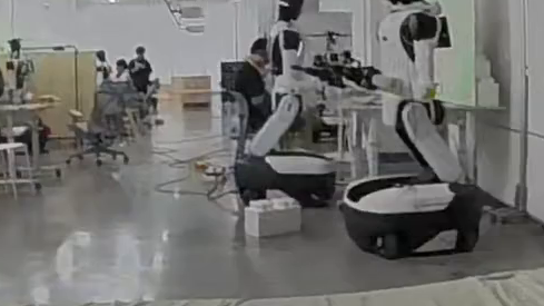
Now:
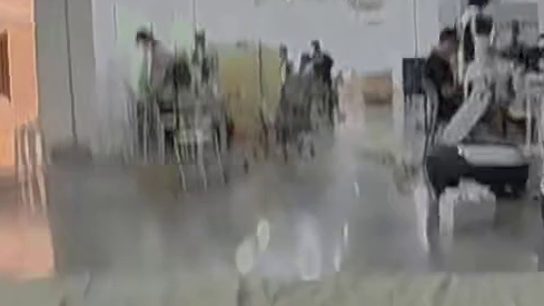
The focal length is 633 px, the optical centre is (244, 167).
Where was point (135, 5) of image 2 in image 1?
out of view
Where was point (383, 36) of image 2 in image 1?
[202, 41]
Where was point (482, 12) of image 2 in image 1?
[291, 27]
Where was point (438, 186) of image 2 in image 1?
[245, 196]
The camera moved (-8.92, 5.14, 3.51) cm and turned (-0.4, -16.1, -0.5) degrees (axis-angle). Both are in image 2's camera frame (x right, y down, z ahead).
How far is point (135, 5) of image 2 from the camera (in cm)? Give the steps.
In image 1: out of view, so can't triangulate
Estimated depth: about 765.5 cm
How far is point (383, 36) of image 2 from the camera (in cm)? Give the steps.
In image 1: (202, 41)
Lens distortion: small
Without the rotation = (202, 41) rotated by (0.4, 16.1, 0.5) degrees = (383, 34)
Parallax in y = 34 - 36 = -2 px, too small to triangulate
Estimated depth: about 747.6 cm
